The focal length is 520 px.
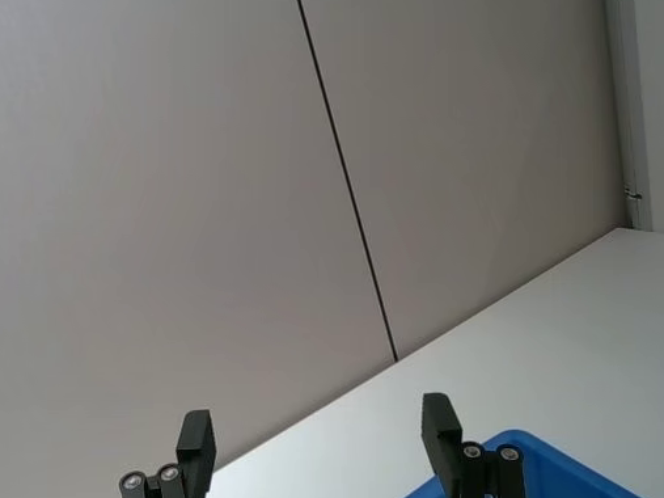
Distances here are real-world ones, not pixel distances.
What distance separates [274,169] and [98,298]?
0.660 feet

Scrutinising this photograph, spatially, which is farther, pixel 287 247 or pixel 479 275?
pixel 479 275

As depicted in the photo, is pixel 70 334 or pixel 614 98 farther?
pixel 614 98

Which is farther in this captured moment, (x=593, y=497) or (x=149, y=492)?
(x=593, y=497)

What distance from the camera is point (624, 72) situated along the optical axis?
0.706m

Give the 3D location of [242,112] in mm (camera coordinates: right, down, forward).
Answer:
(-84, -129, 480)

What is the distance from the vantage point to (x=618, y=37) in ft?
2.275

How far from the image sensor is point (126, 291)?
44.8 centimetres

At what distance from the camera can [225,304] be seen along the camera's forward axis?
0.499 meters

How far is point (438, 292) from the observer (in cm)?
64.1

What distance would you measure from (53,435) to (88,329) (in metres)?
0.097

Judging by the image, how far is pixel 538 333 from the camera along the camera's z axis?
596 millimetres

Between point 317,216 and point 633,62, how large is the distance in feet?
1.587

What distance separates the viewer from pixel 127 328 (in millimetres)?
453

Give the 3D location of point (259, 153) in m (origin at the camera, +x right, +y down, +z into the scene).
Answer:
(-0.070, -0.092, 0.495)

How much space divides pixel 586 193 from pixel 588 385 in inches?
13.74

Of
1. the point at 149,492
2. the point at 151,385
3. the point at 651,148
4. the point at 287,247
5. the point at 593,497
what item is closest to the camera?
the point at 149,492

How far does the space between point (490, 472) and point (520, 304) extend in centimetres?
53.6

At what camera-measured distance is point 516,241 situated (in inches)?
27.43

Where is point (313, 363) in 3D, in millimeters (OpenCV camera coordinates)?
(-21, 124, 562)

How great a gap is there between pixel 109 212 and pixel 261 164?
0.486ft

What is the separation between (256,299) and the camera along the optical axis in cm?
51.5

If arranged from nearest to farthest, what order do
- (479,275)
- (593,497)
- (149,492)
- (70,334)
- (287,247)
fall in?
(149,492), (593,497), (70,334), (287,247), (479,275)
